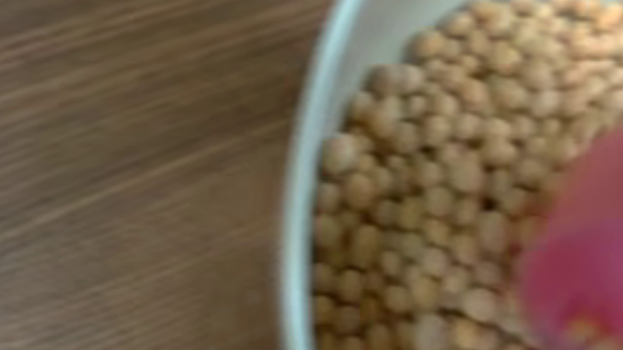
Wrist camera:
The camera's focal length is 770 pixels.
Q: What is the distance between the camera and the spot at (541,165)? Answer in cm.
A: 15.8 cm
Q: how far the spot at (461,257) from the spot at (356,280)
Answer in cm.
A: 2.2 cm
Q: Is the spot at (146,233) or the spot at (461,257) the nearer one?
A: The spot at (461,257)
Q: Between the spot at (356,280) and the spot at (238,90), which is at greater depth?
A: The spot at (238,90)
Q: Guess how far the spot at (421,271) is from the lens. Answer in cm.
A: 15.1 cm
